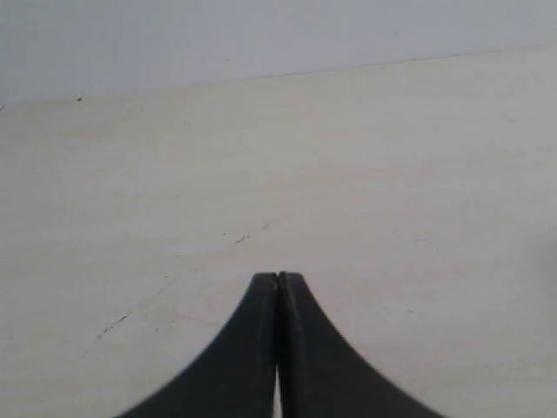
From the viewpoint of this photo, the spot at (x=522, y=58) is 59.9 cm away.
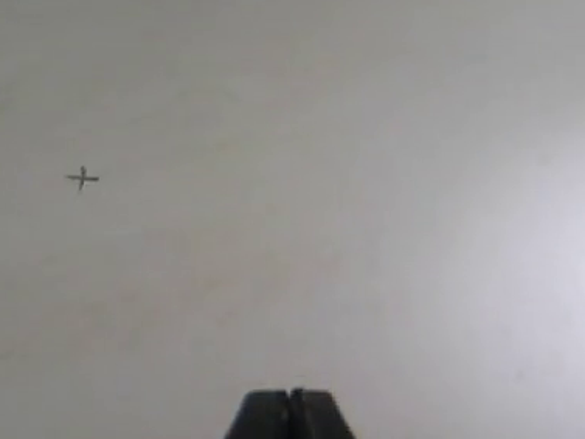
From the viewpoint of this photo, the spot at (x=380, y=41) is 34.2 cm away.
